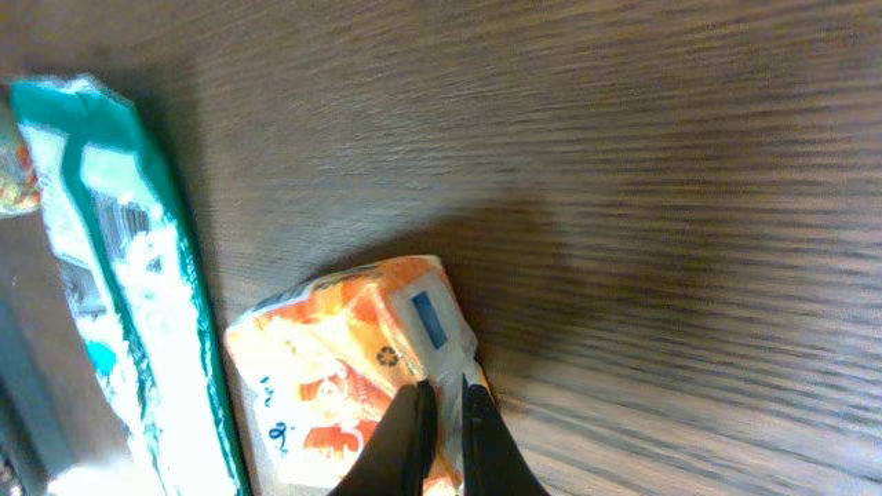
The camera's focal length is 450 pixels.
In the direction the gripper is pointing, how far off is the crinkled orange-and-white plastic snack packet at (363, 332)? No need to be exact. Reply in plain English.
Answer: I'd say 8 millimetres.
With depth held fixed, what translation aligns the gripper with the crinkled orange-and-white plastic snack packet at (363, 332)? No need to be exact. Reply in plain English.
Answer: Shift it 16 millimetres to the left and 14 millimetres up.
